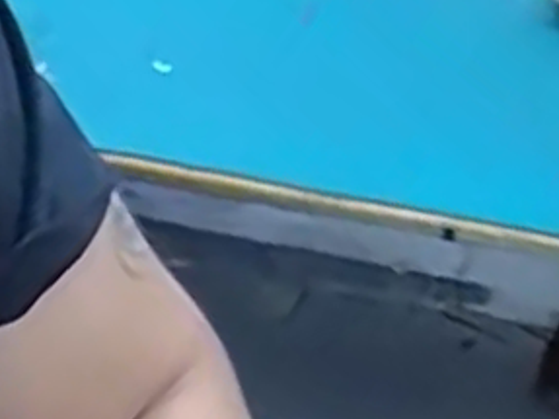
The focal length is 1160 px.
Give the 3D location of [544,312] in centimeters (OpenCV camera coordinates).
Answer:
(32.7, 12.7, 142.5)

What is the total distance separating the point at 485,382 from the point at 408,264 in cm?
18.1

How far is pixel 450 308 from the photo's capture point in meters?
1.49

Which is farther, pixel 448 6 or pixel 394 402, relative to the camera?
pixel 394 402

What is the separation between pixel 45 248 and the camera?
1.095 ft

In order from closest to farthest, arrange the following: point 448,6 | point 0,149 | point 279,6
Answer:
point 0,149
point 448,6
point 279,6

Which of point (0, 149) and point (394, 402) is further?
point (394, 402)

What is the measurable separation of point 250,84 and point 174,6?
9.0 cm

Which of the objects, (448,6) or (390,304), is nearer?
(448,6)

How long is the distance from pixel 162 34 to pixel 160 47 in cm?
1.1

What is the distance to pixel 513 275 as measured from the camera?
139.1cm

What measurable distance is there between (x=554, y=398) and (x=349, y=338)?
272mm

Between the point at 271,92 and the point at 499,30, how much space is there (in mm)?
234

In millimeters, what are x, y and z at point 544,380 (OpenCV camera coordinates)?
(330, 213, 1436)

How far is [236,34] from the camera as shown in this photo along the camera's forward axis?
2.930 ft

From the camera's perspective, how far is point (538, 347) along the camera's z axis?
1.46 meters

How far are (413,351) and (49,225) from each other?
1206mm

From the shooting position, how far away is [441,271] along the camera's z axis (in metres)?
1.44

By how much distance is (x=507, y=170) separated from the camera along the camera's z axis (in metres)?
0.78

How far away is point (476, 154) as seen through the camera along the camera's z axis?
784 millimetres

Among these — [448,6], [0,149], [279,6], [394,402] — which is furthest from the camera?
[394,402]

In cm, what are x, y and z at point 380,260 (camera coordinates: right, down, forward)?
(12.7, 6.4, 145.8)

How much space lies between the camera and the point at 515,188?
786mm
